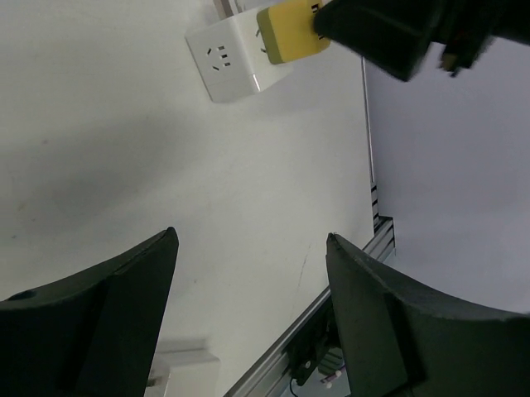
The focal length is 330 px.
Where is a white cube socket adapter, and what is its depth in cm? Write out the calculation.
Position in the image: (236, 69)
Edges: (225, 19), (255, 92)
Size in the image = √((255 - 225)² + (92 - 19)²) = 79 px
Real size ≈ 5.7 cm
Depth = focal length · real size / size in the image = 330 · 5.7 / 79 = 23.8 cm
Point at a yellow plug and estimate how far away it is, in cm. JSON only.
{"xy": [286, 22], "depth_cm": 23.7}
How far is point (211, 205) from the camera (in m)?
0.306
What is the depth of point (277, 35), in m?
0.243
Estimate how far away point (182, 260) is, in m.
0.285
